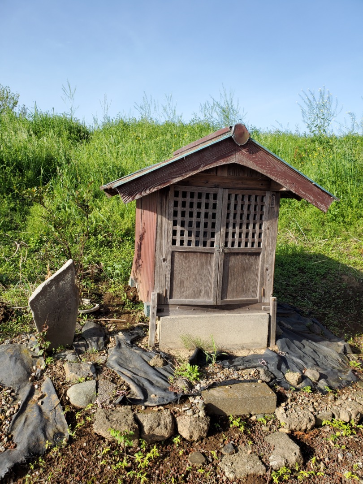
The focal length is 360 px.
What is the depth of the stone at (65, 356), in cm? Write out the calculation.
Edge pixels: (54, 356), (79, 358)
Actual size: about 19.9 cm
Size in pixels = sqrt((79 - 54)^2 + (358 - 356)^2) = 25 px
Depth = focal length * actual size / size in pixels = 360 * 19.9 / 25 = 286.6 cm
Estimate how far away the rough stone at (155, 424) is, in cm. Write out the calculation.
Edge pixels: (139, 425), (174, 425)
Actual size: about 19.1 cm
Size in pixels = 174 - 139 = 35 px
Depth = focal length * actual size / size in pixels = 360 * 19.1 / 35 = 196.5 cm
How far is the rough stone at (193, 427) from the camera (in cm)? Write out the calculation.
Edge pixels: (177, 424), (209, 424)
Actual size: about 20.2 cm
Size in pixels = 209 - 177 = 32 px
Depth = focal length * actual size / size in pixels = 360 * 20.2 / 32 = 227.2 cm
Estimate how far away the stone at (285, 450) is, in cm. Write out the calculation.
Edge pixels: (280, 431), (287, 466)
Actual size: about 18.5 cm
Size in pixels = sqrt((287 - 280)^2 + (466 - 431)^2) = 36 px
Depth = focal length * actual size / size in pixels = 360 * 18.5 / 36 = 185.0 cm
